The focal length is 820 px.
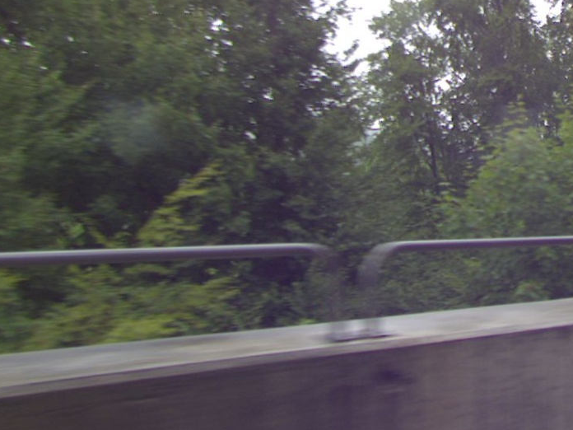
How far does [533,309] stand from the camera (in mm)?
15148

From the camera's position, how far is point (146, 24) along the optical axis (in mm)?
16035

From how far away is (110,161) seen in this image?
51.7 feet

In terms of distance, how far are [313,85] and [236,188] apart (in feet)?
9.86

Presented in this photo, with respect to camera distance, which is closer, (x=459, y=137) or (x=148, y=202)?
(x=148, y=202)

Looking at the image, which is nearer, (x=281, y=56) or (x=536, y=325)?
(x=536, y=325)

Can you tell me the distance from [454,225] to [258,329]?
4.10 meters

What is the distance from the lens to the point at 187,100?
1550 cm

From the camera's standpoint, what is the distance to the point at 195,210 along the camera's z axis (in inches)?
584

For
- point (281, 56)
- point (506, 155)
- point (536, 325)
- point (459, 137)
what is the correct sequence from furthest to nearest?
point (459, 137) → point (281, 56) → point (536, 325) → point (506, 155)

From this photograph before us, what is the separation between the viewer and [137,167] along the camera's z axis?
16404 mm

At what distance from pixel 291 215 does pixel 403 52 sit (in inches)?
634

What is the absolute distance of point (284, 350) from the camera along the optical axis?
16.8m

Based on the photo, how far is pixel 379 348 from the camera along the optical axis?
18.0 m

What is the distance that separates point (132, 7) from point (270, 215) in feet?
15.2

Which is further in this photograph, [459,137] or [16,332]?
[459,137]

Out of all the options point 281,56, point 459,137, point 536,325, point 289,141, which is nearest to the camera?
point 536,325

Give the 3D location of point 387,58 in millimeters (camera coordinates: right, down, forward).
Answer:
(3567, -5350, 29034)

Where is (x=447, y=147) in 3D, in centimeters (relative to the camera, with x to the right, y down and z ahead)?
(608, -248, 3068)

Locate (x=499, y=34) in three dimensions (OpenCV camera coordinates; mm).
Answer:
(7486, -6213, 28159)

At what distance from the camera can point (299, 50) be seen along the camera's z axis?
17778mm

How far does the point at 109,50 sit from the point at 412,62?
12013 millimetres

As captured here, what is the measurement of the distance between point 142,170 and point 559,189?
8.05 metres
